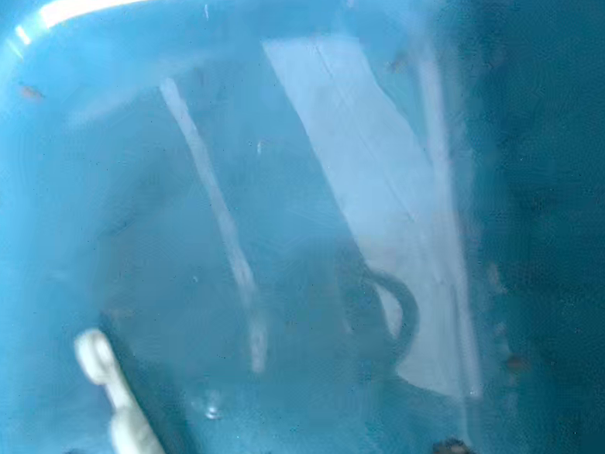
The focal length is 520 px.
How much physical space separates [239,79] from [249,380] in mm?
77

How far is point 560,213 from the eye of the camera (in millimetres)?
126

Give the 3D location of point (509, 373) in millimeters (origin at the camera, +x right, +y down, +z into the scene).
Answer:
(45, 30, 139)

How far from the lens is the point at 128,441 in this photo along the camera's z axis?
0.13 meters

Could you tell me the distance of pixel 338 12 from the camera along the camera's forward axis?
15.0 cm

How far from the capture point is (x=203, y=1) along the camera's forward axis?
0.486ft

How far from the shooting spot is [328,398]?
0.14 metres

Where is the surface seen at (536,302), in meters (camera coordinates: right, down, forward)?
(0.049, 0.015, 0.135)

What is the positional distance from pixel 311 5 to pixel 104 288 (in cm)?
9.6

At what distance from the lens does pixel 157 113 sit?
146 mm

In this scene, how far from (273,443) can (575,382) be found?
0.07m

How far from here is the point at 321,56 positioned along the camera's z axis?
149 mm

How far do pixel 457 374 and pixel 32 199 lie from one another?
12.1 cm

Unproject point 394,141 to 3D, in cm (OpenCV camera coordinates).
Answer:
(2.3, -2.2, 14.7)

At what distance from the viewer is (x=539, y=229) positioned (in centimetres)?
13.2

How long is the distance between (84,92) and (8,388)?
0.08 metres

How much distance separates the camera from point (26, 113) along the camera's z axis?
0.468 ft

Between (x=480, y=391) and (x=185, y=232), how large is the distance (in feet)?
0.26
